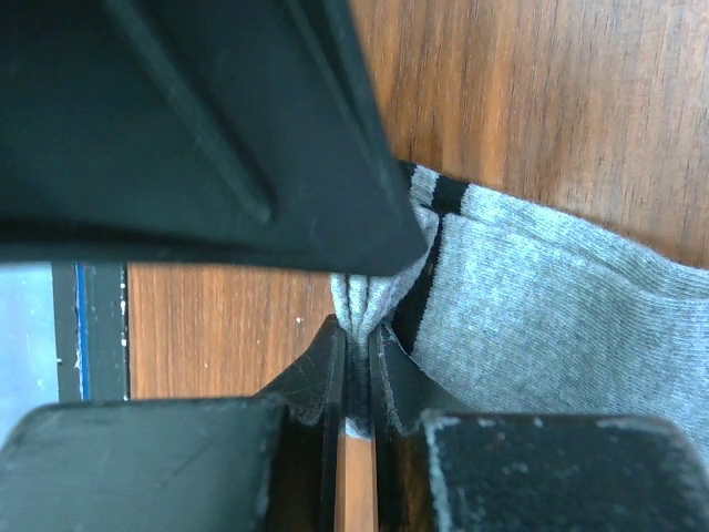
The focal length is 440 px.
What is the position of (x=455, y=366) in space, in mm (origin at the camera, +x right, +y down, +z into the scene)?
(29, 29, 136)

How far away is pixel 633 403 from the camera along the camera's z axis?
4.10 inches

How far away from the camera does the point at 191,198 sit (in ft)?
0.219

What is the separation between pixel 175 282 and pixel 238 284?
58mm

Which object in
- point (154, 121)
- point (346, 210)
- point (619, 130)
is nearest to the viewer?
point (154, 121)

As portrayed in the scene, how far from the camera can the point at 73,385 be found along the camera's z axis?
34.1 cm

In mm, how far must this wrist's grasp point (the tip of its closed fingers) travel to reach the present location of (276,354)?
59

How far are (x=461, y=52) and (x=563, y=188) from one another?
0.051 meters

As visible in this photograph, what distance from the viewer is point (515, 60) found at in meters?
0.118

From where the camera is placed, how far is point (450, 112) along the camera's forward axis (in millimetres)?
131

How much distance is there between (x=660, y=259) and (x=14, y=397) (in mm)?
555

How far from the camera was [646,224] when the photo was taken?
0.339ft

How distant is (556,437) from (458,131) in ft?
0.370

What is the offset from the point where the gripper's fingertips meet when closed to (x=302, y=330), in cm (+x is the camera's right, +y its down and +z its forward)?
(-2.4, 0.6, 3.1)

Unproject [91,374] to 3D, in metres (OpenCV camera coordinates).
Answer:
(-0.202, 0.075, 0.321)

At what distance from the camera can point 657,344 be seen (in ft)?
0.328

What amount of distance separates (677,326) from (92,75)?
0.392 feet

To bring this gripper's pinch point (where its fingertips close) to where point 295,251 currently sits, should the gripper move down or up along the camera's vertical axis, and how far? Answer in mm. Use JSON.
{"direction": "up", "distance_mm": 22}

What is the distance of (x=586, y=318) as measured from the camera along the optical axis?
0.366ft

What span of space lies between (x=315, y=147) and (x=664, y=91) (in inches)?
3.32

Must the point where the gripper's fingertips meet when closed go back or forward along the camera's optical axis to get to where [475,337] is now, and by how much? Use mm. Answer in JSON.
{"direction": "back", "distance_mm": 18}

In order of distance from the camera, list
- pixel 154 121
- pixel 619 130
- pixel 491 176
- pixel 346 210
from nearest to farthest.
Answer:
1. pixel 154 121
2. pixel 346 210
3. pixel 619 130
4. pixel 491 176

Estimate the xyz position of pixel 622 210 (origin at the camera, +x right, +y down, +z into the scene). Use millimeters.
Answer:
(63, -15, 106)

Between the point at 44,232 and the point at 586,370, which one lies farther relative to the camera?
the point at 586,370

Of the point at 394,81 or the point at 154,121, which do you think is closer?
the point at 154,121

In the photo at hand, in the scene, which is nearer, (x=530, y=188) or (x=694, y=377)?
(x=694, y=377)

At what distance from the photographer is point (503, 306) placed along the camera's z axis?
125mm
